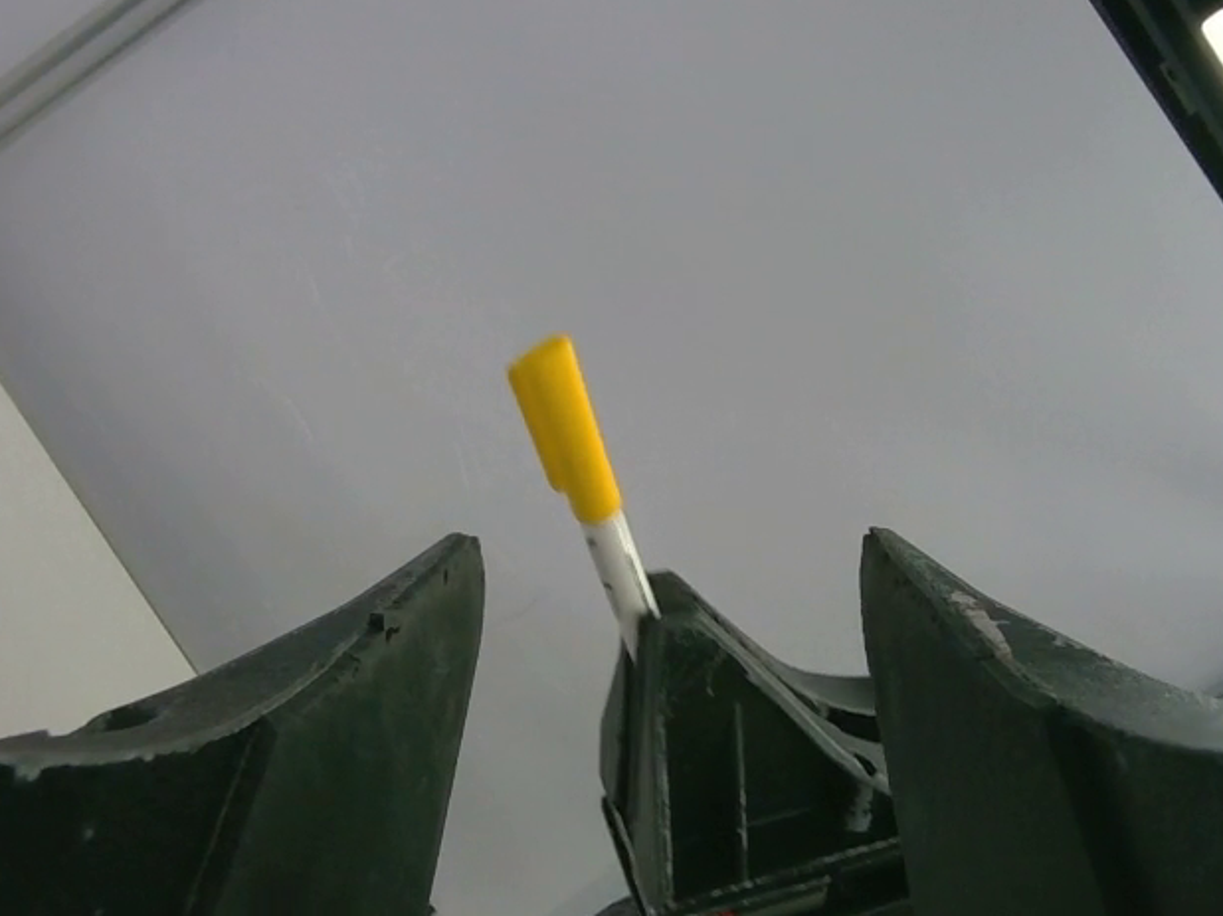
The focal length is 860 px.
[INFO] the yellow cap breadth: 1.3 cm
